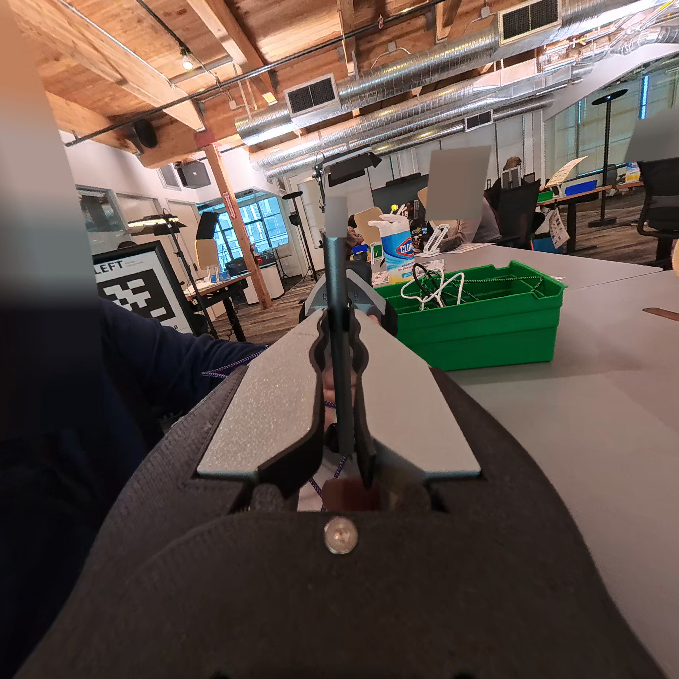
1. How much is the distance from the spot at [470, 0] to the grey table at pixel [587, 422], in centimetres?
588.8cm
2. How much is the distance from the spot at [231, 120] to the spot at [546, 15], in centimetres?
430.3cm
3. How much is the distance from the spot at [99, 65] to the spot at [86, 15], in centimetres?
39.3cm
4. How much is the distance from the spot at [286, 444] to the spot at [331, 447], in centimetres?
19.5cm
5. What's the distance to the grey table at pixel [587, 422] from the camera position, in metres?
0.270m
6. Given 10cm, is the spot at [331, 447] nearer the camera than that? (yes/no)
no
